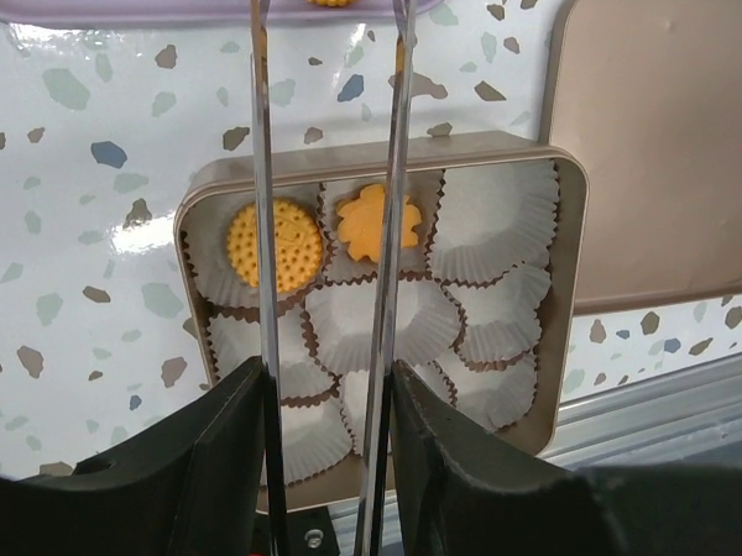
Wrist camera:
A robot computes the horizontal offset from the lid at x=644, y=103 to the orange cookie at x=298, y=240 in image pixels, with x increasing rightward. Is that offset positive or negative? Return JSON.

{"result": "negative"}

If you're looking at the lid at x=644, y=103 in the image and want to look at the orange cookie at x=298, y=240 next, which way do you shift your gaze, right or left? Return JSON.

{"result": "left"}

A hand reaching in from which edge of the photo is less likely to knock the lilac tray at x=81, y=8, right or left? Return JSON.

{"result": "right"}

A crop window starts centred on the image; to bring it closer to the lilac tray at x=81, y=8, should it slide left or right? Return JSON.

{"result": "left"}

